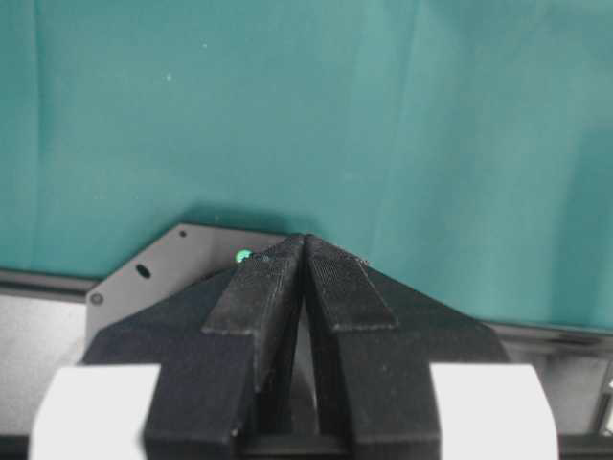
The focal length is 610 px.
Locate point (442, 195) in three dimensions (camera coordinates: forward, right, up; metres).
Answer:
(0.433, 0.104, 0.022)

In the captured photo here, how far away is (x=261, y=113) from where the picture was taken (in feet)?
1.340

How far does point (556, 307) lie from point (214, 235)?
266 mm

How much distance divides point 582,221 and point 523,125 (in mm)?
88

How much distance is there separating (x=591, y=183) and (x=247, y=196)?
0.247 meters

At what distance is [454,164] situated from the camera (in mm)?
427

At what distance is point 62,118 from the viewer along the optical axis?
15.85 inches

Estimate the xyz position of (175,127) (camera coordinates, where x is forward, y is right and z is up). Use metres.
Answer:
(0.408, -0.080, 0.065)

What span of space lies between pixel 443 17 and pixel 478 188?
0.392 ft

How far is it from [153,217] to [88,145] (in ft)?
0.212

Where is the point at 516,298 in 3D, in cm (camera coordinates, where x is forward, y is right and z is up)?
(46.0, 16.7, -5.5)

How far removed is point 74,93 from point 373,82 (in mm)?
197

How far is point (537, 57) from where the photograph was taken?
0.408 metres

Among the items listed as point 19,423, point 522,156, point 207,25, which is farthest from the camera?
point 19,423

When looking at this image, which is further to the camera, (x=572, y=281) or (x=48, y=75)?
(x=572, y=281)

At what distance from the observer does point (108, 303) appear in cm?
42.5

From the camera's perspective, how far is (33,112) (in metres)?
0.400

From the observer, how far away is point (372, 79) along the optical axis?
1.331ft

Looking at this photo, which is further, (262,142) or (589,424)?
(589,424)

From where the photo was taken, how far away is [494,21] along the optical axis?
15.74 inches

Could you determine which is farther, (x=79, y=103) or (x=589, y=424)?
(x=589, y=424)

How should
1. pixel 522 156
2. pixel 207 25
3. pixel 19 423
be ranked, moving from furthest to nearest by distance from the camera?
pixel 19 423 > pixel 522 156 > pixel 207 25

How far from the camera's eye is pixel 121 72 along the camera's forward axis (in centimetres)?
39.6
